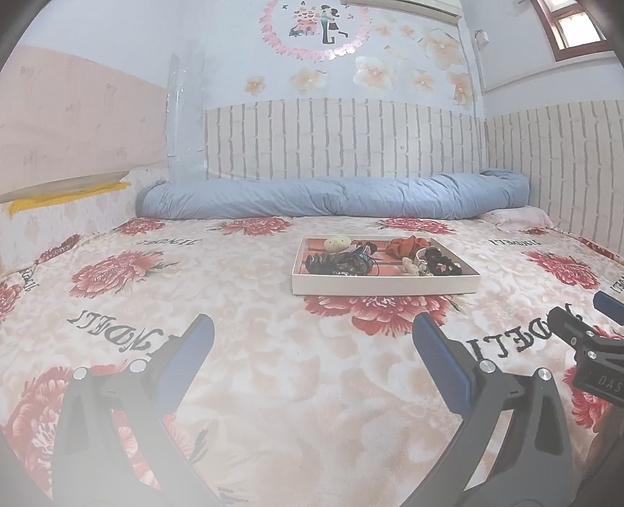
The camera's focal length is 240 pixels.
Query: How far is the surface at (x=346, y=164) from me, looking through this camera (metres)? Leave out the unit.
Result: 1.313
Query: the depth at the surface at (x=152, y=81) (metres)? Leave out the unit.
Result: 0.893
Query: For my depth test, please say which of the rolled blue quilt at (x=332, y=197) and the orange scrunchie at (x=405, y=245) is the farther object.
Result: rolled blue quilt
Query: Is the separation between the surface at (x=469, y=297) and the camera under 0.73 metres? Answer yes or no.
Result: yes
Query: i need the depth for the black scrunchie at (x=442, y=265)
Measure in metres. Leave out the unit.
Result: 0.409
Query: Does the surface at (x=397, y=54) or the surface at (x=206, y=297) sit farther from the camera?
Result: surface at (x=397, y=54)
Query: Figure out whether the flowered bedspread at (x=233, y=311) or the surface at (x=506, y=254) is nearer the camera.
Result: flowered bedspread at (x=233, y=311)
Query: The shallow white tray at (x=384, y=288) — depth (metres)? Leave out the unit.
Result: 0.356
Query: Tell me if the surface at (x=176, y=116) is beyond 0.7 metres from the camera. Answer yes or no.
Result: yes
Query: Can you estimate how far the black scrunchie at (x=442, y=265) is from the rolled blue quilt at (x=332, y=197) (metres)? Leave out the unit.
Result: 0.608
